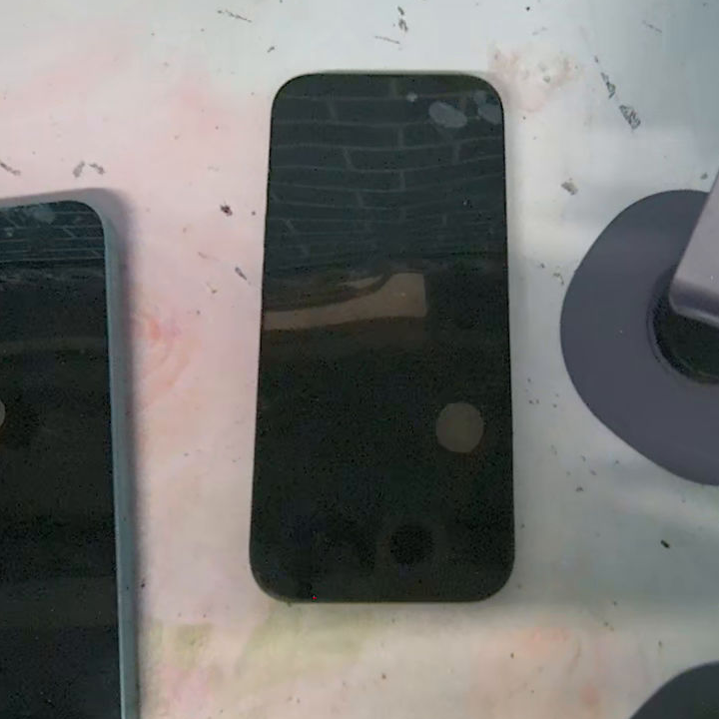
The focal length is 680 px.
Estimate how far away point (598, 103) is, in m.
0.22
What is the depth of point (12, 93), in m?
0.21
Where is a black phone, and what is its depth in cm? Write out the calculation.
Pixel: (382, 427)
Endpoints: (381, 74), (381, 600)
Span in pixels = 600 - 74 = 526 px
Physical span ≈ 14.6 cm
Depth = focal length · physical span / span in pixels = 680 · 14.6 / 526 = 18.9 cm
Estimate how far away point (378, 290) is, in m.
0.20
